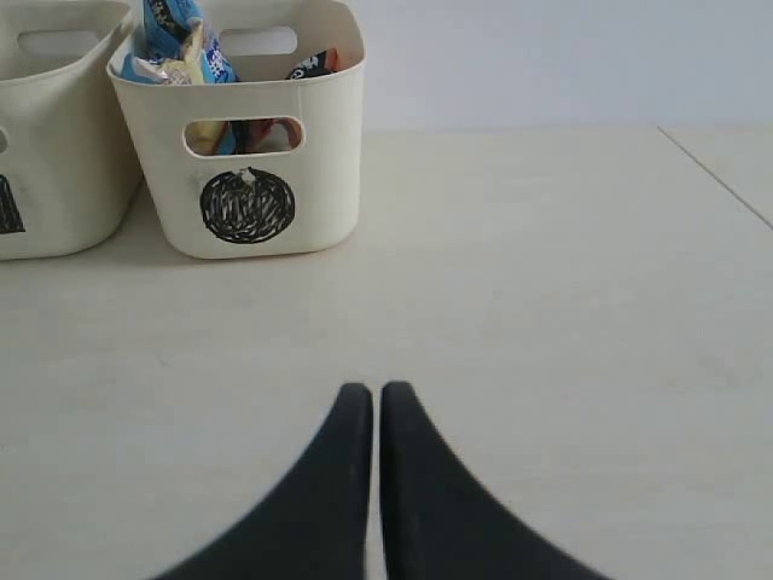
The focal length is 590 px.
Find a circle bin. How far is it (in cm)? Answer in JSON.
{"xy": [288, 202], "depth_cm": 43.6}
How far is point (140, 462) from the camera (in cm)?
31.7
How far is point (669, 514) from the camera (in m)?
0.29
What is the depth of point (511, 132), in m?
0.67
